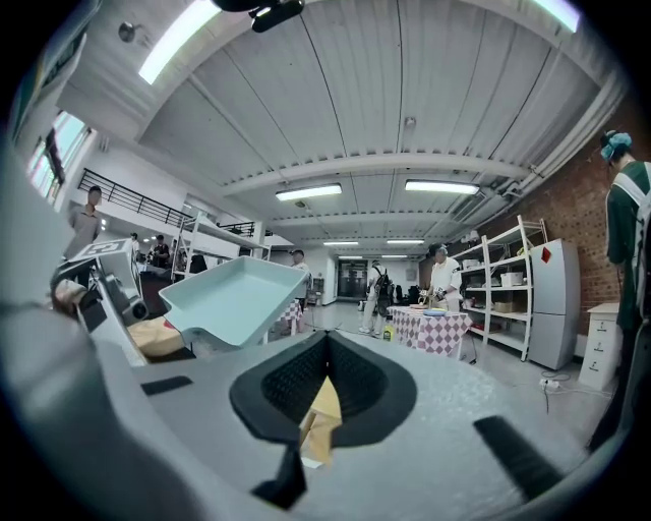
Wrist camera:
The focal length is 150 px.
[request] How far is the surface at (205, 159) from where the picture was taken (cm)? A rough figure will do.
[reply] 203 centimetres.
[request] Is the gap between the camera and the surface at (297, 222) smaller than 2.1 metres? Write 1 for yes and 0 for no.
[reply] 0
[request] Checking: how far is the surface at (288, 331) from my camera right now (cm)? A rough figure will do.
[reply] 294 centimetres.
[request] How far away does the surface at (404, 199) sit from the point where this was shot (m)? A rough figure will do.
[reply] 3.11 metres.
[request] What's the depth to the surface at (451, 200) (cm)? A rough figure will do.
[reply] 279 centimetres.
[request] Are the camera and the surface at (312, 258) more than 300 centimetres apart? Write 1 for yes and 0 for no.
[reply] 1
